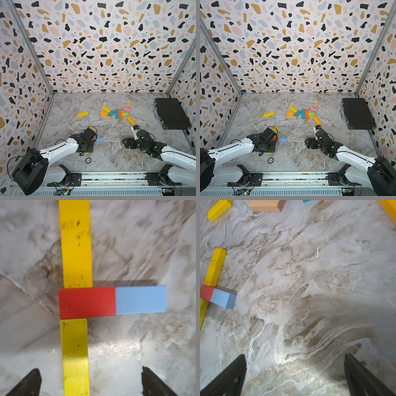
Q1. is it lined up with the lemon-yellow flat rectangular wooden block at 75,360 within 1.4 centimetres or not
Write 1 for yes and 0 for no.
A1. 0

Q2. is it lined up with the red flat rectangular wooden block at 87,302 within 1.4 centimetres or not
Write 1 for yes and 0 for no.
A2. 0

Q3. Tell me the distance between the camera and the red flat rectangular wooden block at 87,302. Use centimetres.
A3. approximately 13.1 centimetres

Q4. Along the approach direction, how far must the gripper still advance to reach the lemon-yellow flat rectangular wooden block at 75,360 (centimetres)?
A4. approximately 3.4 centimetres

